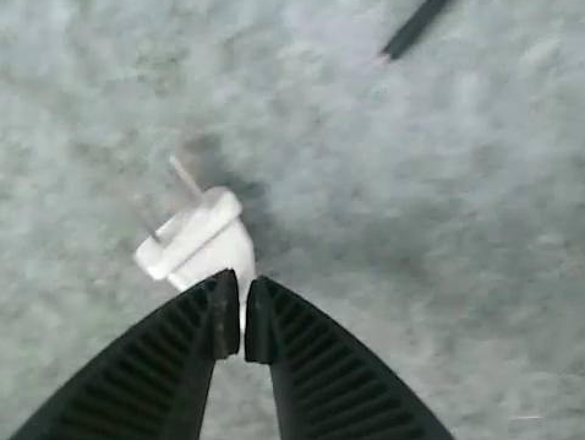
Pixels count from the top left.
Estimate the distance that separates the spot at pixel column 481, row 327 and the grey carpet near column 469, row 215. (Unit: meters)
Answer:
0.032 meters
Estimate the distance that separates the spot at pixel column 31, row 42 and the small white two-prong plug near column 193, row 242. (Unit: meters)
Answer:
0.053 meters
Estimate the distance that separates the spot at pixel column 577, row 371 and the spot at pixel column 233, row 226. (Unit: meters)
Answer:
0.093 meters
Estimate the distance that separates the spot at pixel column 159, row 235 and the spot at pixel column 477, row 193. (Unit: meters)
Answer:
0.072 meters
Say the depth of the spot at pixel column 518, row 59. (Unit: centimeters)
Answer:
10.3 centimeters
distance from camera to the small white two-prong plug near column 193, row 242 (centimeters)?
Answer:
12.3 centimeters
